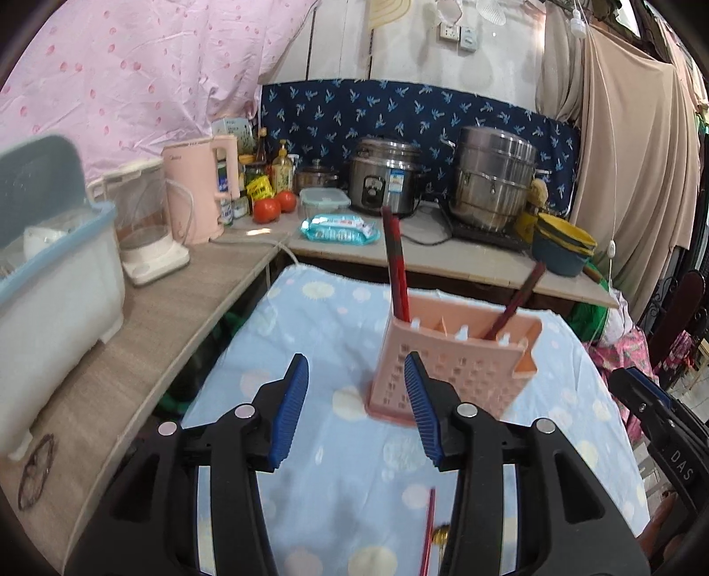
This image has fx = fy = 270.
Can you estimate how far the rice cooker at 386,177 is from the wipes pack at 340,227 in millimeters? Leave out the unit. 281
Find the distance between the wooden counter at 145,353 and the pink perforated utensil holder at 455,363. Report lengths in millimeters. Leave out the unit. 379
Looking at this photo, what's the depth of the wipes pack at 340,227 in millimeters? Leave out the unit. 679
